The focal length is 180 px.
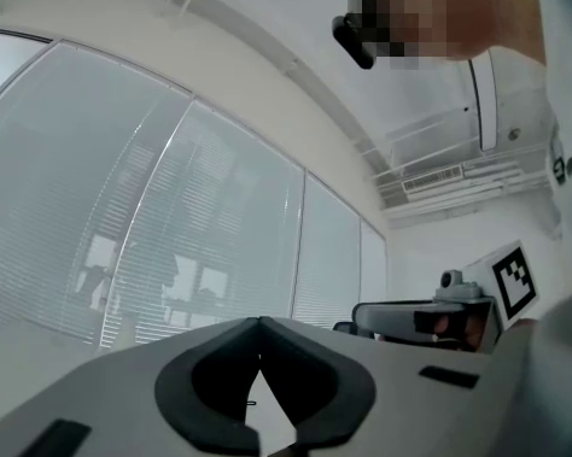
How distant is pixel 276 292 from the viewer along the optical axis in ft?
3.695

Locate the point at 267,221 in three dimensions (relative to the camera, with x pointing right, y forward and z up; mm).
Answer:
(-121, 1179, 48)

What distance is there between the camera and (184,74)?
899 millimetres

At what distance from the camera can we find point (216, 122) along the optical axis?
1042 millimetres

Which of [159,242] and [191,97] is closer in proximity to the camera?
[159,242]

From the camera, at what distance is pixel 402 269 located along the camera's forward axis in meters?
2.709

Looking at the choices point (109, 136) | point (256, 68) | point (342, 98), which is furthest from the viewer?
point (342, 98)

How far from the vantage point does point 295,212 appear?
4.526 ft

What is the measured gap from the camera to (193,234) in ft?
2.723

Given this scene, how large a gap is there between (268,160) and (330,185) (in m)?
0.779

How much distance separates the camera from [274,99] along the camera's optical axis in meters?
1.498

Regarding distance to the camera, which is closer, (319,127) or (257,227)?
(257,227)

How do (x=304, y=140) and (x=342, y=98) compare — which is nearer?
(x=304, y=140)

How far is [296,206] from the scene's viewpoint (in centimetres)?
140.4

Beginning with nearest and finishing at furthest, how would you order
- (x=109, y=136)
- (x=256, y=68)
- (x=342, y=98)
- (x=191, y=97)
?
(x=109, y=136) → (x=191, y=97) → (x=256, y=68) → (x=342, y=98)

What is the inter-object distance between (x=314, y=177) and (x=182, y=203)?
118.5cm

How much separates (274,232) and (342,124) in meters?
2.012

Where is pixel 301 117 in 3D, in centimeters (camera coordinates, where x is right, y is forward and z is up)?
(17.7, 173.6, 114.5)

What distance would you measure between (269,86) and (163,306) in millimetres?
1958

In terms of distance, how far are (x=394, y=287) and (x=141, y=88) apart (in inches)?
143.62

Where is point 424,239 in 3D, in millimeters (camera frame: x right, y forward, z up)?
(2276, 2683, -158)

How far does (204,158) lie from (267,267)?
0.754 m

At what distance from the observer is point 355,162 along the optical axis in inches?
98.16
